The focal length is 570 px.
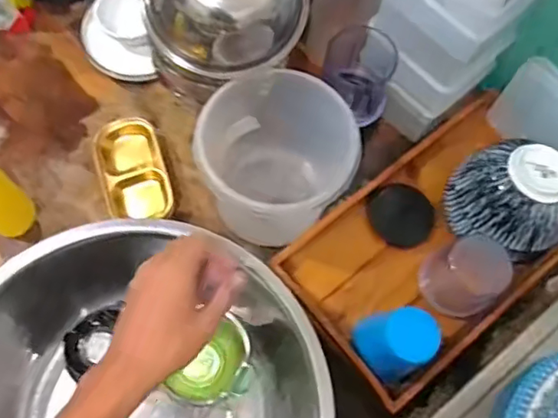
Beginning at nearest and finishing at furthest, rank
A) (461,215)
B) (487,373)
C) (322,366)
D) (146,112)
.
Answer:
1. (322,366)
2. (487,373)
3. (461,215)
4. (146,112)

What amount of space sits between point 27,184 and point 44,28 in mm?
256

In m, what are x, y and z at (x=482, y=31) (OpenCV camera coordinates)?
(0.210, -0.184, 0.600)

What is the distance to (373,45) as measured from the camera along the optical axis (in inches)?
28.30

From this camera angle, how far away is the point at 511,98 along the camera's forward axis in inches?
28.67

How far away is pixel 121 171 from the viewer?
74.8 cm

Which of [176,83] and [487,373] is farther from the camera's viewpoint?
[176,83]

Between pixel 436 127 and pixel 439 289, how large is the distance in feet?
0.741

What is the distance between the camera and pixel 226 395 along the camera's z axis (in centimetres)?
66.2

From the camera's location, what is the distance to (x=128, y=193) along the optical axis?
80.7 centimetres

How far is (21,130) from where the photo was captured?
0.778m

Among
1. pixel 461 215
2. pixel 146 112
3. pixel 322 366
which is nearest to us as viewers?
pixel 322 366

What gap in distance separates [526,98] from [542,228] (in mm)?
163

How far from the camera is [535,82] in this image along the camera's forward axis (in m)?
0.695

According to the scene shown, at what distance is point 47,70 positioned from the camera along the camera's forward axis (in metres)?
0.810

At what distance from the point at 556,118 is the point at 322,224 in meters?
0.310

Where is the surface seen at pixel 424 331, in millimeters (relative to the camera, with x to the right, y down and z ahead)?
(146, 124, 583)

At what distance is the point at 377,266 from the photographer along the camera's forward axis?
72.9cm

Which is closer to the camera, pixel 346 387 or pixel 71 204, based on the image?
pixel 346 387

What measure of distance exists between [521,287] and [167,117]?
0.510 m

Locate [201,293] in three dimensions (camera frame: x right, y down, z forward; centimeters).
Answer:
(-6.6, 7.3, 48.6)

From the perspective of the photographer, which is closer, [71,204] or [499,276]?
[499,276]

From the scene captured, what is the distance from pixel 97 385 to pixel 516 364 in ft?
1.485
